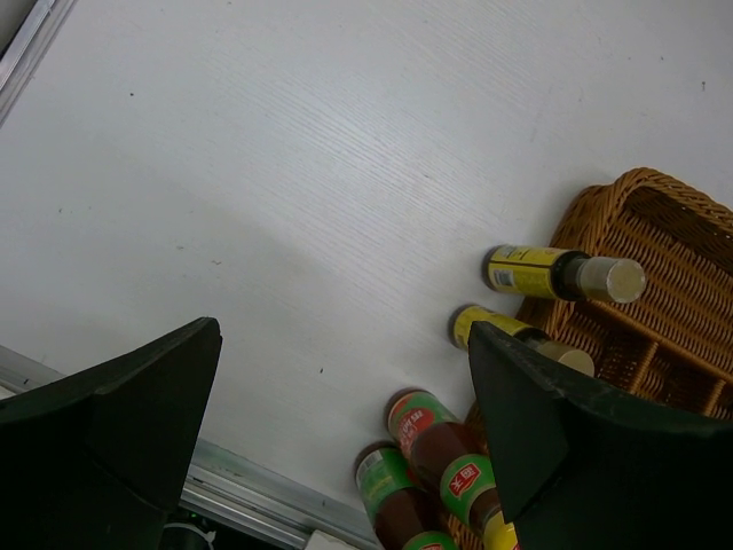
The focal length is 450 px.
Q: how far away is point (514,262) from point (147,266)
Report lengths in cm.
A: 29.7 cm
Q: how far away is point (596,363) from point (730,371)
Report lengths in cm.
A: 16.7 cm
Q: how far away is point (458,261) from point (80,88)
Report lengths in cm.
A: 33.9 cm
